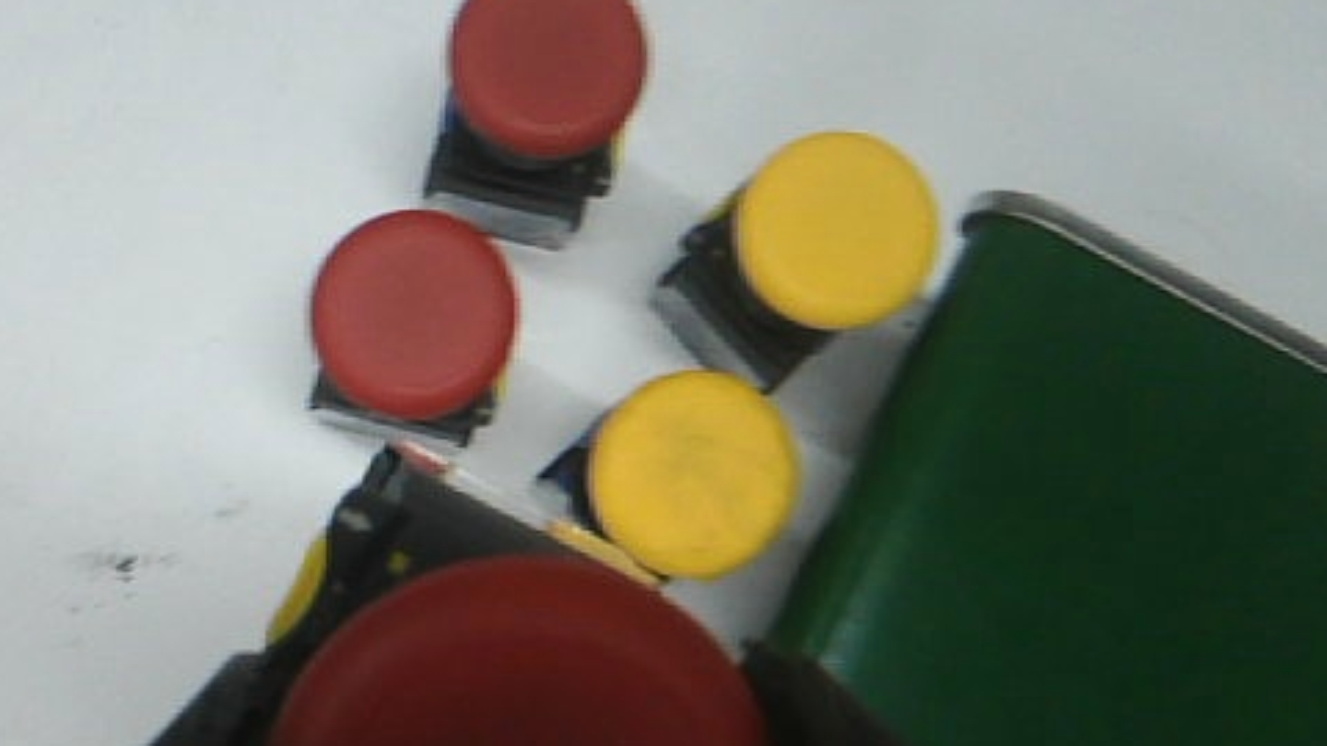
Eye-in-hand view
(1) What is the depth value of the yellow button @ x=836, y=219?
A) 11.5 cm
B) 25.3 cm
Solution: B)
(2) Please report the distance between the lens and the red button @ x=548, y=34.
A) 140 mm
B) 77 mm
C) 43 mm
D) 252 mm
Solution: D)
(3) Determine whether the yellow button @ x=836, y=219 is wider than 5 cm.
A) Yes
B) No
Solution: B)
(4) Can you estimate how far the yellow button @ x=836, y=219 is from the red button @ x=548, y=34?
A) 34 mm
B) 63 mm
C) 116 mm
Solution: B)
